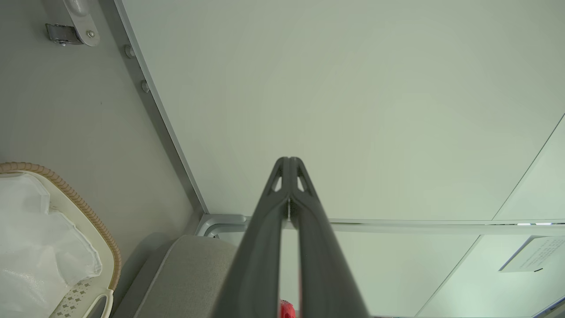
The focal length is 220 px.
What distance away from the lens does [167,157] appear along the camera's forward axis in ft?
2.592

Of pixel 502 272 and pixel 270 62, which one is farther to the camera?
pixel 502 272

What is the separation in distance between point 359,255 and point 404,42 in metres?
0.894

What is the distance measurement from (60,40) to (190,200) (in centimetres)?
70.2

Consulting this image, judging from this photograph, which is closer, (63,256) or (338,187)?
(63,256)

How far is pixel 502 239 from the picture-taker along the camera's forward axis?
85.9 cm

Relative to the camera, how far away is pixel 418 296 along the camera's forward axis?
1.190 m

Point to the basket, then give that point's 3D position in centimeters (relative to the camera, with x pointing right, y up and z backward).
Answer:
[93,221], at (-33.4, -12.5, -35.8)

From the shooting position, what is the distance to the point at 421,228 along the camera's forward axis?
0.842 metres

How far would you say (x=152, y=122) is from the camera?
27.93 inches

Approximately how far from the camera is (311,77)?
0.551m

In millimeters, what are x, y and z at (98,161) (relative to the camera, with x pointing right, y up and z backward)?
(-463, -29, -514)

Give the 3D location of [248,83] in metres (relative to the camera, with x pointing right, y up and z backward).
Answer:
(-0.096, 0.180, -0.580)

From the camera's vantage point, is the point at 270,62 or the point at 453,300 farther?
the point at 453,300

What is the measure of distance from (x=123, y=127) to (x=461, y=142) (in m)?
0.964

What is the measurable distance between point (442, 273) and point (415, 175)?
71.8cm

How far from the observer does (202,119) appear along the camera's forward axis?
2.162 feet

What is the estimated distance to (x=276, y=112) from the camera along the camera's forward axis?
24.52 inches
